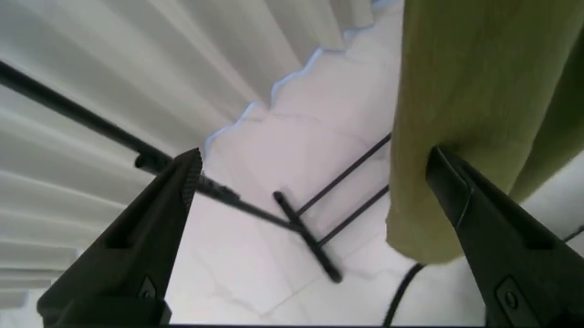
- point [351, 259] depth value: 0.999 meters
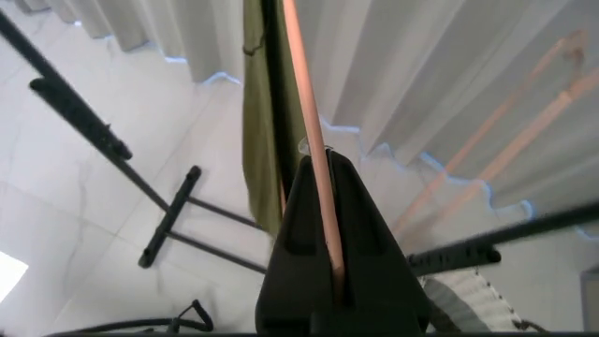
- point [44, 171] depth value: 1.160 meters
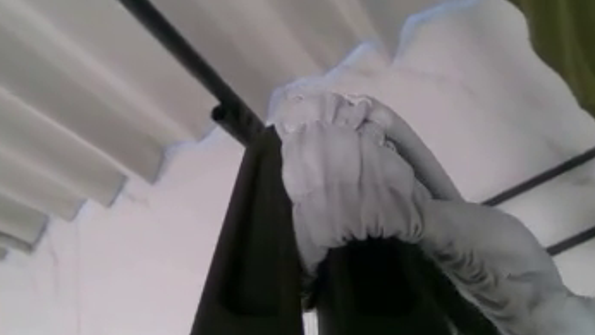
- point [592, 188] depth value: 1.149 meters
